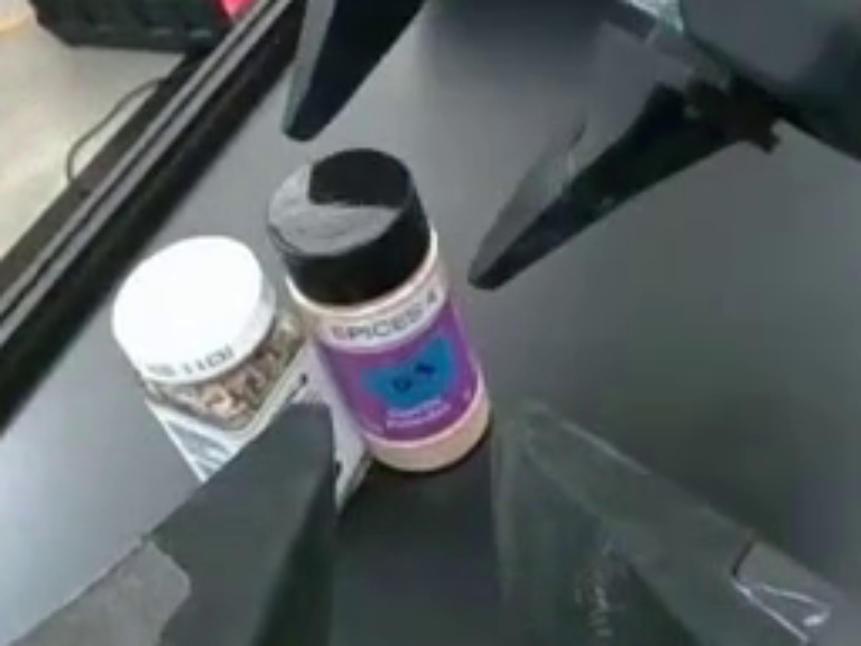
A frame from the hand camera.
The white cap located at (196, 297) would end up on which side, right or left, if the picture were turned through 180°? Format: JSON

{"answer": "right"}

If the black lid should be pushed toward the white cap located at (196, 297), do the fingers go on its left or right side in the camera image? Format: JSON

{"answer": "right"}

